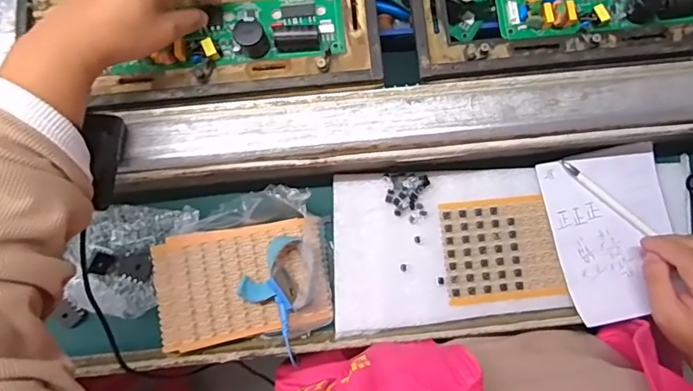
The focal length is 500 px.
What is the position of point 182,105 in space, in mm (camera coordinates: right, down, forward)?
(-132, -74, 415)

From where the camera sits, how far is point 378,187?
43.7 centimetres

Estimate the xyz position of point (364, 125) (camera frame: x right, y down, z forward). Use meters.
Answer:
(0.015, -0.056, 0.392)

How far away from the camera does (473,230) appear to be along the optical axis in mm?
428

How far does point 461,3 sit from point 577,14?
0.119 meters

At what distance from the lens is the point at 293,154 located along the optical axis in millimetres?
398

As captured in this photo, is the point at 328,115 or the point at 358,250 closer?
the point at 328,115

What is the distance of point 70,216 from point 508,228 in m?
0.328

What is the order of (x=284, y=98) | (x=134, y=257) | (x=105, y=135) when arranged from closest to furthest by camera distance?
(x=105, y=135), (x=284, y=98), (x=134, y=257)

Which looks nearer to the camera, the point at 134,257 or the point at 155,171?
the point at 155,171

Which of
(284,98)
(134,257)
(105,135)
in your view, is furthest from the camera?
(134,257)

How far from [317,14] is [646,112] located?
0.941 feet

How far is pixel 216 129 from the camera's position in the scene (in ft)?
1.315

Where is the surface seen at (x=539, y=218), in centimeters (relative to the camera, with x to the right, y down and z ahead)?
(17.0, 2.0, 42.8)

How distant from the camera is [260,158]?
1.312 feet

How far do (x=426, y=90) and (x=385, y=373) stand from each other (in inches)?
8.43

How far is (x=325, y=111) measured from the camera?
0.397 m

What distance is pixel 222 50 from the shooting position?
421mm

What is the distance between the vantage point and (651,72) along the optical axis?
0.381 meters

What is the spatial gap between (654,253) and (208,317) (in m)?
0.365

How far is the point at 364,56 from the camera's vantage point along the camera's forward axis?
41.4 centimetres

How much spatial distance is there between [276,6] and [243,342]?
289mm
